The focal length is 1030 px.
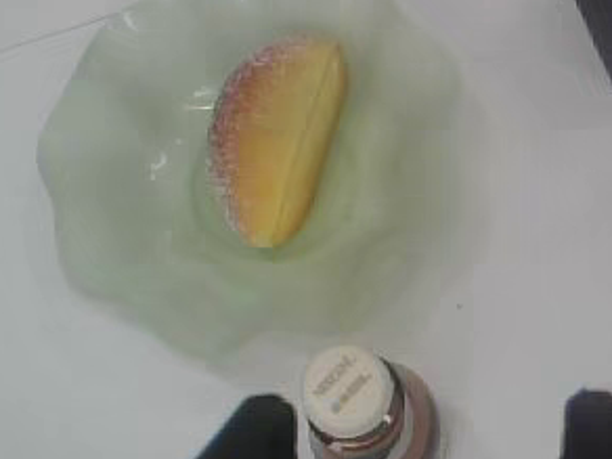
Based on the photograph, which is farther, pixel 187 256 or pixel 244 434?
pixel 187 256

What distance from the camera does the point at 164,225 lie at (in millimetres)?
570

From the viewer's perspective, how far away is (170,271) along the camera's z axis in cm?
54.6

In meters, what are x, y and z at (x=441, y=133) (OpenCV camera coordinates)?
(0.070, -0.050, 0.531)

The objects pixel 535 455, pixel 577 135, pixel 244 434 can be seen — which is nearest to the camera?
pixel 244 434

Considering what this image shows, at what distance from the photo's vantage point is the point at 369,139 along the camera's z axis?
1.860ft

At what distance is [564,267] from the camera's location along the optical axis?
0.531m

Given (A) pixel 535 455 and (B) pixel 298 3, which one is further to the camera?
(B) pixel 298 3

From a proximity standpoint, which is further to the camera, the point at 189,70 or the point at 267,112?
the point at 189,70

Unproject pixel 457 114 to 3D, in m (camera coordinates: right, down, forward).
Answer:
(0.085, -0.065, 0.572)

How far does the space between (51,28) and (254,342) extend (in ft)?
0.786

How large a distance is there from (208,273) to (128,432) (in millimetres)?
90

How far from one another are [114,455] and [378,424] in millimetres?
213

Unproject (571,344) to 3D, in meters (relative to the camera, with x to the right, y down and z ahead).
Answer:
(0.135, 0.059, 0.517)

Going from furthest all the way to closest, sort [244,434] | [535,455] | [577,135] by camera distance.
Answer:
[577,135] → [535,455] → [244,434]

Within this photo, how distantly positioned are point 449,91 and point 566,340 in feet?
0.464

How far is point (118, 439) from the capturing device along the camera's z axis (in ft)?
1.786

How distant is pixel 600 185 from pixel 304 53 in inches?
6.81

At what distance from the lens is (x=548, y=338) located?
520 mm

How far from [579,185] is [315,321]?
0.161 m

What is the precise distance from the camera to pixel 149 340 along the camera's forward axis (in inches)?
22.03

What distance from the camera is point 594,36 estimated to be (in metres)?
0.566

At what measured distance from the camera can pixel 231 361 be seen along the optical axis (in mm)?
547
